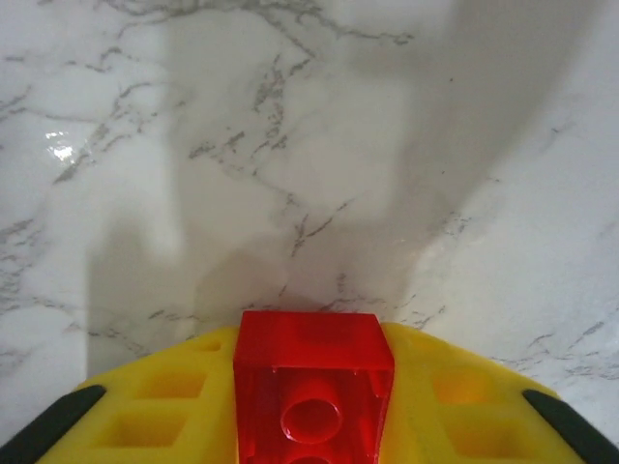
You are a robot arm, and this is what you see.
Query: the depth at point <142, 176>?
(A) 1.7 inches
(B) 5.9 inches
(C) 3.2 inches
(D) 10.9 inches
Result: C
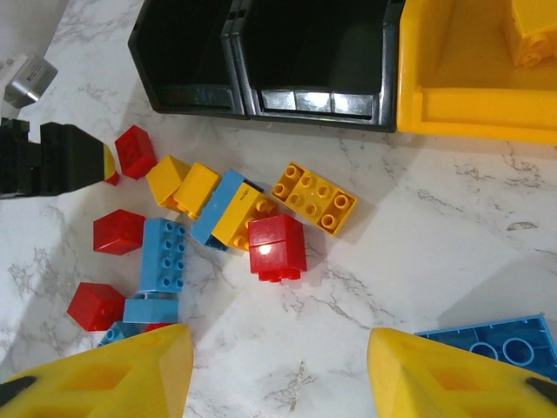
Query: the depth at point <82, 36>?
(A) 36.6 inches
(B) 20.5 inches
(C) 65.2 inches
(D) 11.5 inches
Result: B
